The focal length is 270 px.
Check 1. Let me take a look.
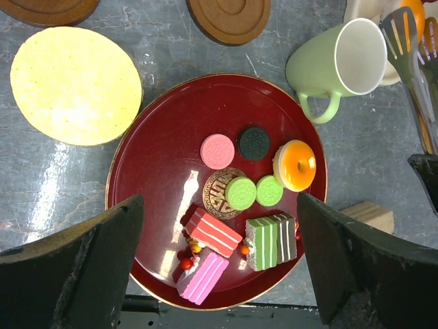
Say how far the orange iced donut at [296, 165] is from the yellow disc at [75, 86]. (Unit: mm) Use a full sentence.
In the real scene, the orange iced donut at [296, 165] and the yellow disc at [75, 86] are separated by 269 millimetres, point to point.
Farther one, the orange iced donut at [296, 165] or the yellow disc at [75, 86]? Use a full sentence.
Of the orange iced donut at [296, 165] and the yellow disc at [75, 86], the more distant from the viewpoint is the orange iced donut.
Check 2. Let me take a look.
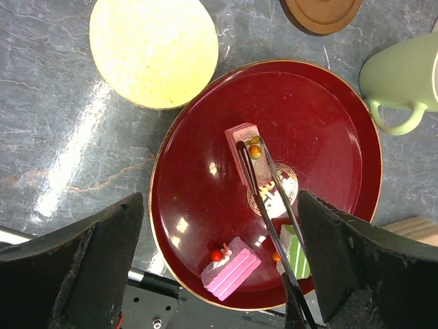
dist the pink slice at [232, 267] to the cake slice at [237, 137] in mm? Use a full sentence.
The cake slice at [237, 137] lies at a distance from the pink slice at [232, 267] of about 149 millimetres.
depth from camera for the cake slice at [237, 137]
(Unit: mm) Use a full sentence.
Relative to the camera, the cake slice at [237, 137] sits at a depth of 272 millimetres.
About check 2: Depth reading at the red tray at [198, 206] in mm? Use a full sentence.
The camera sees the red tray at [198, 206] at a depth of 307 millimetres.
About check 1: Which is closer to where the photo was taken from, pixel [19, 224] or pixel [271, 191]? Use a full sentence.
Out of pixel [19, 224] and pixel [271, 191], closest to the camera is pixel [19, 224].
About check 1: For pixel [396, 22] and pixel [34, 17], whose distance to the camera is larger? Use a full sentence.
Of the pair pixel [396, 22] and pixel [34, 17], the one farther out is pixel [396, 22].
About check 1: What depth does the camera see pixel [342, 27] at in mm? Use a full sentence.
Pixel [342, 27] appears at a camera distance of 278 millimetres.
